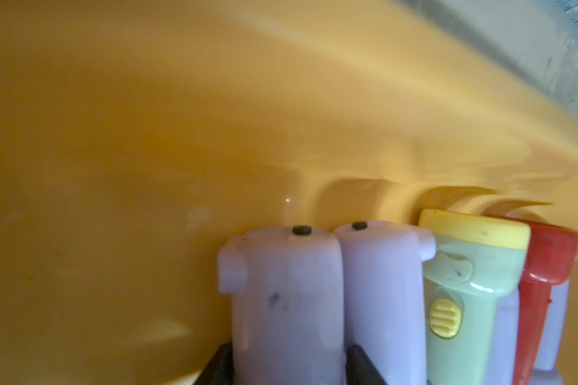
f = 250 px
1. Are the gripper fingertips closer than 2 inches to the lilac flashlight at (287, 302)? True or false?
True.
